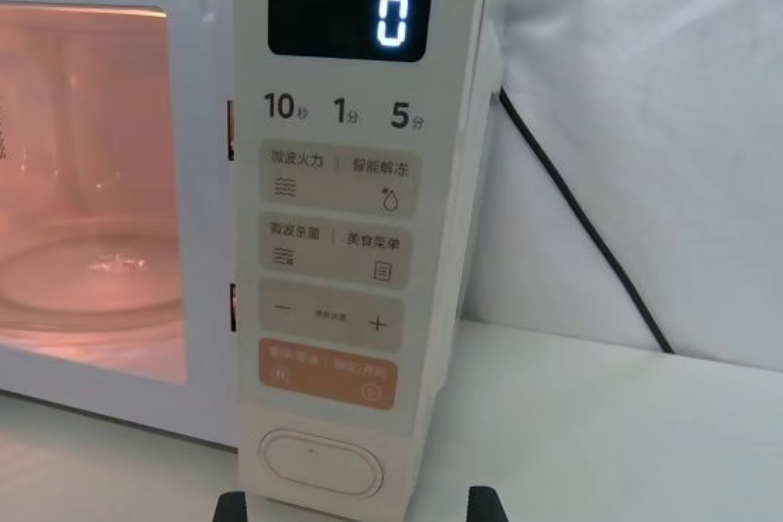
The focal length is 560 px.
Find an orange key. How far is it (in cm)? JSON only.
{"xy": [328, 380], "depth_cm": 23.1}
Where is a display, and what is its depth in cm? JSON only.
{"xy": [349, 17], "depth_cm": 17.6}
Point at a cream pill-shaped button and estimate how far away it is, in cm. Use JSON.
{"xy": [320, 467], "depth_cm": 25.2}
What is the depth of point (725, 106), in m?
0.39
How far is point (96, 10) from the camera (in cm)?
21.2
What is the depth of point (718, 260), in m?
0.44
